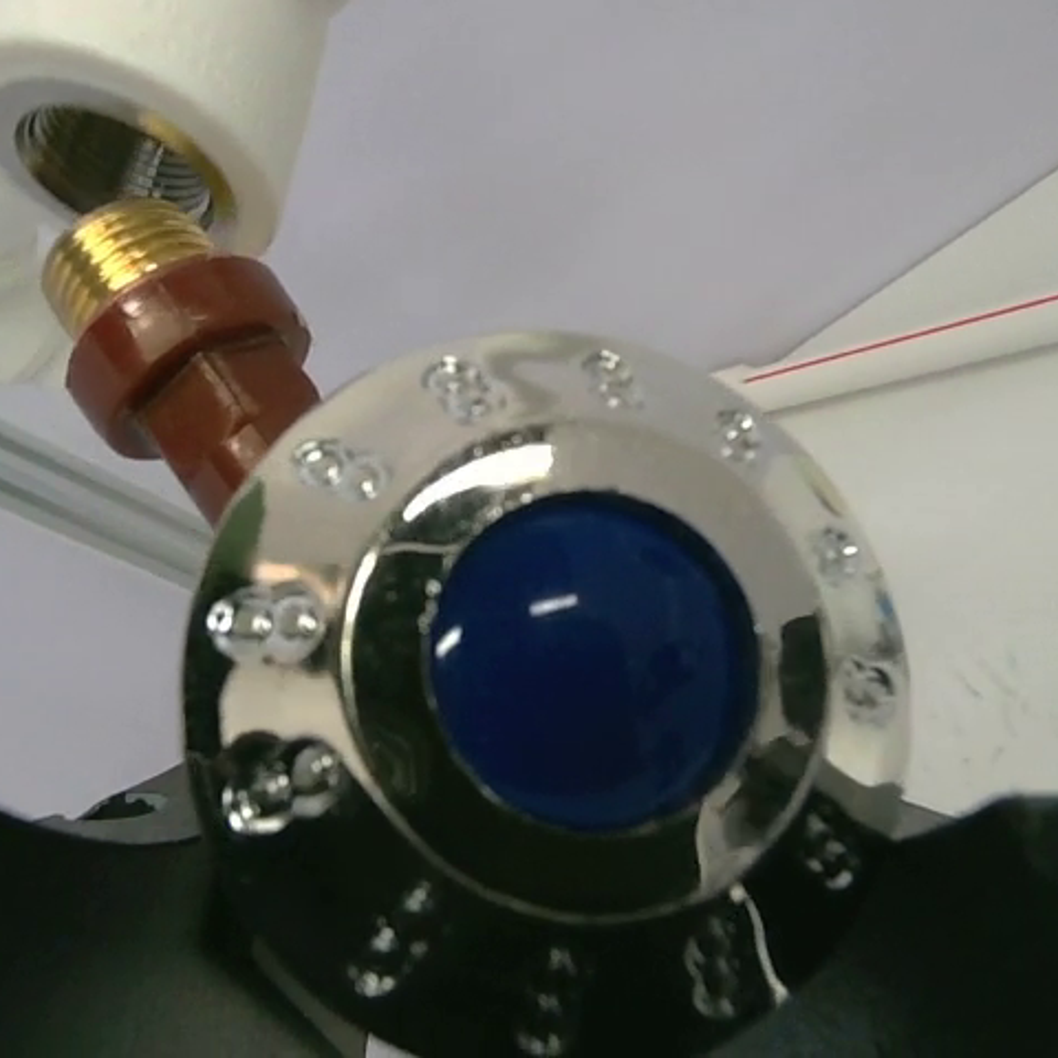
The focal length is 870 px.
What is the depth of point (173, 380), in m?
0.099
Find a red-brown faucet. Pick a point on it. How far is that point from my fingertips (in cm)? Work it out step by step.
Where the fingertips would meet: at (510, 642), depth ≈ 14.9 cm
Red-brown faucet: at (173, 364), depth ≈ 9.8 cm
Ahead = object depth - fingertip depth = 9.8 - 14.9 = -5.1 cm
Right of the fingertips ≈ -3.8 cm
Down from the fingertips ≈ -3.7 cm
Distance = sqrt(ahead^2 + right^2 + down^2) = sqrt((-5.1)^2 + (-3.8)^2 + (-3.7)^2) = 7.4 cm
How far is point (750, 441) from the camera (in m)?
0.079
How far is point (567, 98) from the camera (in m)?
0.379
